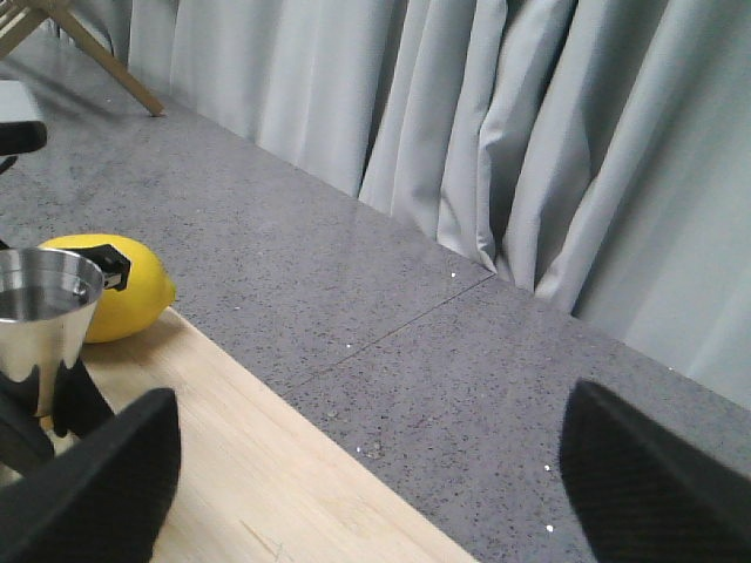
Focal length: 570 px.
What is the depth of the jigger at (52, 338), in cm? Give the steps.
True size ≈ 6.0 cm
Opposite edges: (52, 250), (52, 406)
Size in the image = 406 - 250 = 156 px
Depth = focal length × true size / size in the image = 570 × 6.0 / 156 = 21.9 cm
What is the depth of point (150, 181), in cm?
61.8
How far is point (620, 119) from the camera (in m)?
0.501
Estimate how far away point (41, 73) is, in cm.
84.4
